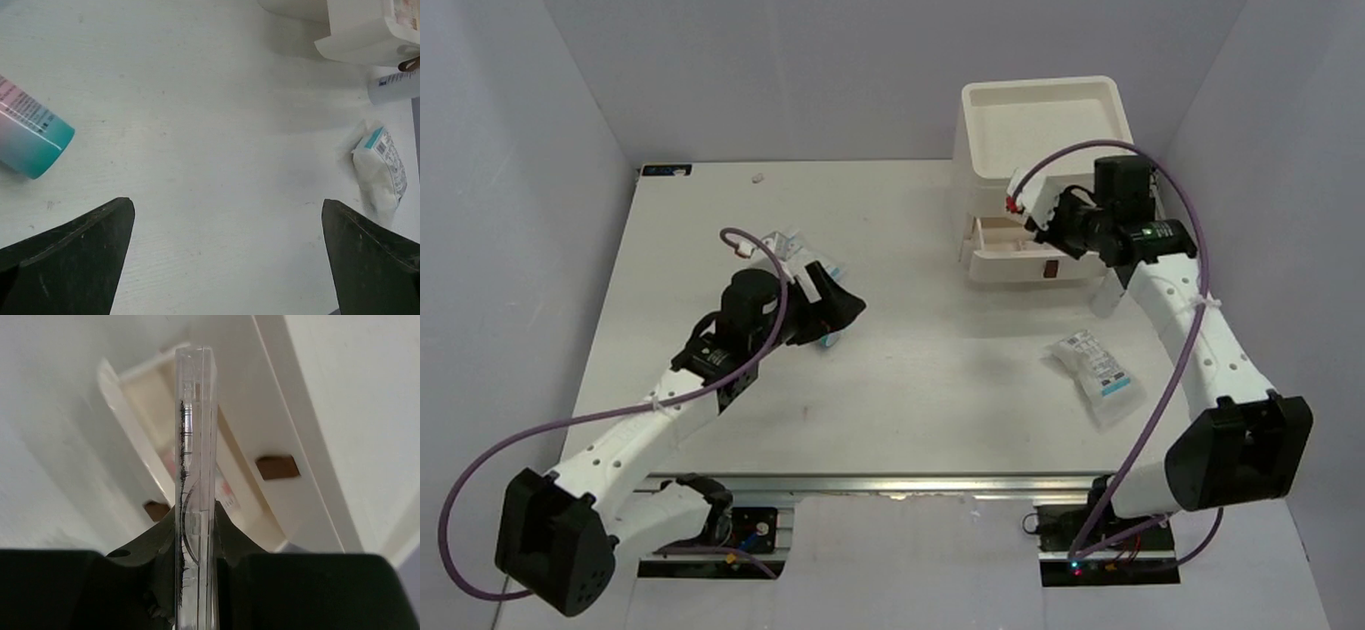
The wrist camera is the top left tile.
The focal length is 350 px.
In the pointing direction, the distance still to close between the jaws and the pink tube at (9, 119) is 0.073 meters.
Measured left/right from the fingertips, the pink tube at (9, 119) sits 0.134 meters left.
